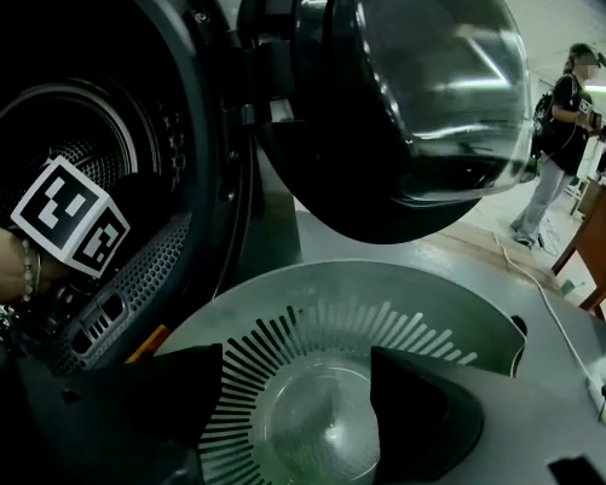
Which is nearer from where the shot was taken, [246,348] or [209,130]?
[209,130]

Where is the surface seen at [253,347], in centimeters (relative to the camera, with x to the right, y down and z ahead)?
(-6.5, 13.8, 21.1)

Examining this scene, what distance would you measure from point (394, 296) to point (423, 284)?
1.45 inches

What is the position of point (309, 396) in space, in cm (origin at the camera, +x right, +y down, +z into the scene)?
(1.4, 29.2, 27.8)

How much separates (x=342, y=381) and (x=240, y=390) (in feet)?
0.651

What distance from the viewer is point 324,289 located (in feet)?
0.649

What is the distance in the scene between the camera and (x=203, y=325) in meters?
0.147

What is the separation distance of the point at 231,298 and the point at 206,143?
0.147 metres

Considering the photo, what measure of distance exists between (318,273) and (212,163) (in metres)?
0.150

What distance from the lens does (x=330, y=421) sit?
24.4 centimetres

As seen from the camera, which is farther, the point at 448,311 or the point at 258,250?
the point at 258,250

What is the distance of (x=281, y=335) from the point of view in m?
0.235

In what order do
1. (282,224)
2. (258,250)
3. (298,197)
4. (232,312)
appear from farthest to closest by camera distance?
1. (282,224)
2. (258,250)
3. (298,197)
4. (232,312)

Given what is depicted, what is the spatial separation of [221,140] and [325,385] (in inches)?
16.27

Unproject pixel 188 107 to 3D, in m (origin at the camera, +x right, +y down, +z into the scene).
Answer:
(-0.097, -0.120, 0.124)

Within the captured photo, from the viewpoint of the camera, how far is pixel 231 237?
0.644 feet

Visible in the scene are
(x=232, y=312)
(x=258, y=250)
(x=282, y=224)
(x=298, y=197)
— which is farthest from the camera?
(x=282, y=224)

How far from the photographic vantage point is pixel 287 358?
285 millimetres

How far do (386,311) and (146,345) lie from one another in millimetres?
266

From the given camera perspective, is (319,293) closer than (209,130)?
No

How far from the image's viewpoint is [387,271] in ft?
0.554

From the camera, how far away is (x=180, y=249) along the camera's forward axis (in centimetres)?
16.5

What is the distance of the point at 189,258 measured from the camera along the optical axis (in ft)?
0.530
